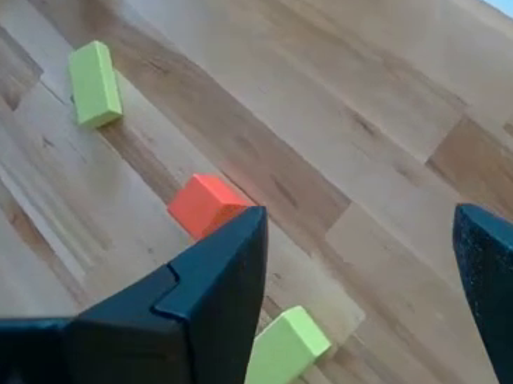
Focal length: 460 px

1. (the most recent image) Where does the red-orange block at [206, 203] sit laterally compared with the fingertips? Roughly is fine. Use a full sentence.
To be in line with the red-orange block at [206, 203], the fingertips should slide 0.08 m left.
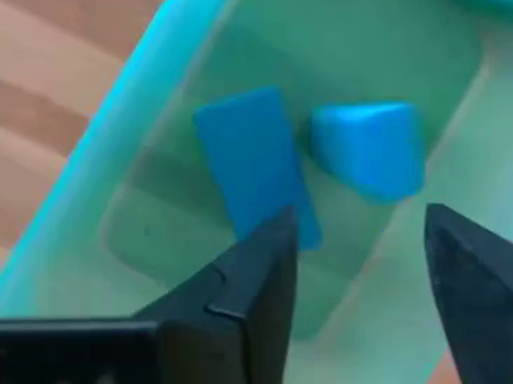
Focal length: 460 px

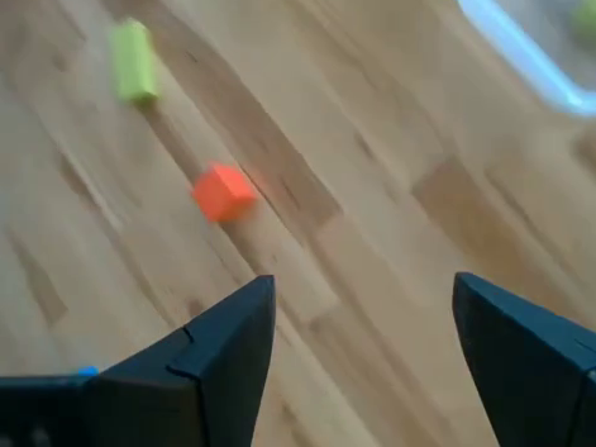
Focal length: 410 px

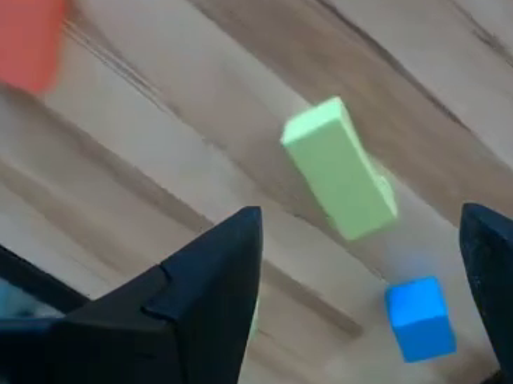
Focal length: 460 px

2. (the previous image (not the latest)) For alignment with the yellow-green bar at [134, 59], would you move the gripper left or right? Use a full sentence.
With the gripper as reference, the yellow-green bar at [134, 59] sits to the left.
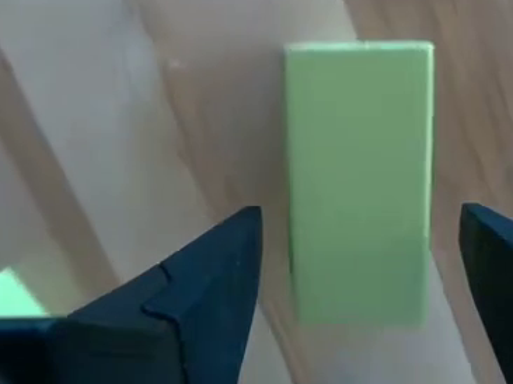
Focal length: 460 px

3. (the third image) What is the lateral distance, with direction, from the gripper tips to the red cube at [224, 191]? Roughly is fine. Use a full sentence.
Compared with the fingertips, the red cube at [224, 191] sits off to the side by 0.09 m left.
